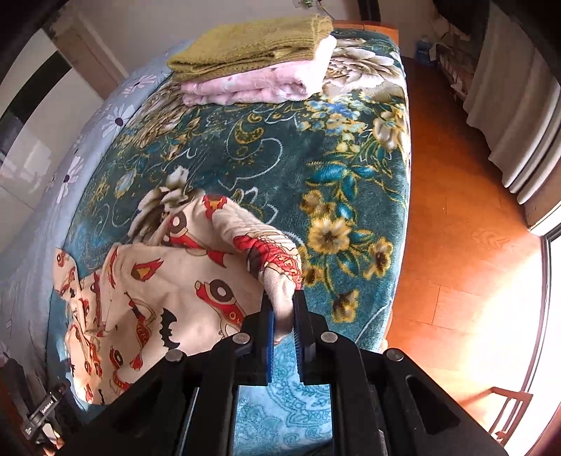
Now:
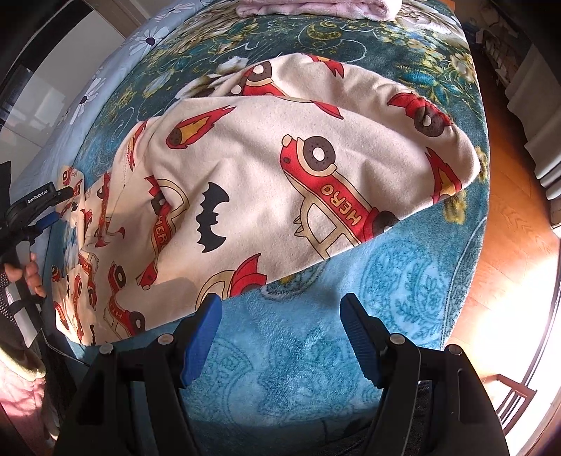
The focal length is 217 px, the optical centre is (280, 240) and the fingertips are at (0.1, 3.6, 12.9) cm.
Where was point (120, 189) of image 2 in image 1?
[109, 302]
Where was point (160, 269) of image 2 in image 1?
[144, 359]
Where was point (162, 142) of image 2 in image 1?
[128, 273]
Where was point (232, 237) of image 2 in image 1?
[184, 342]
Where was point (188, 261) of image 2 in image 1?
[160, 356]
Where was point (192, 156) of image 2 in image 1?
[149, 288]
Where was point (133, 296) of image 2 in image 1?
[129, 373]
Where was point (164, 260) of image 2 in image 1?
[146, 353]
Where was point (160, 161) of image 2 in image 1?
[131, 287]
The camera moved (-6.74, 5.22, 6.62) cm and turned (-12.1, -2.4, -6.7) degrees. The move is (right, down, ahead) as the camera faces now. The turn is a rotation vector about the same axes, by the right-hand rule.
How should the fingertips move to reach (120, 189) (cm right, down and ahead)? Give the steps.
In image 1: (109, 302)
Lens distortion: too large to triangulate
Estimated depth: about 14.7 cm
Right of the camera: about -13.9 cm
Down from the camera: about -4.5 cm
From the fingertips = (right, down, depth) - fingertips = (-13.9, -4.5, 14.7) - (0.1, 3.6, 12.9) = (-14.0, -8.1, 1.8) cm
Would closing now pinch that exact spot? no
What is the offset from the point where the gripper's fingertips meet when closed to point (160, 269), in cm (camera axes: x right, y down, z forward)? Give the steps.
In image 1: (144, 359)
Lens distortion: too large to triangulate
Estimated depth: about 14.2 cm
Right of the camera: about -8.9 cm
Down from the camera: about 2.1 cm
From the fingertips = (right, down, depth) - fingertips = (-8.9, 2.1, 14.2) - (0.1, 3.6, 12.9) = (-9.0, -1.5, 1.3) cm
Would closing now pinch that exact spot? no
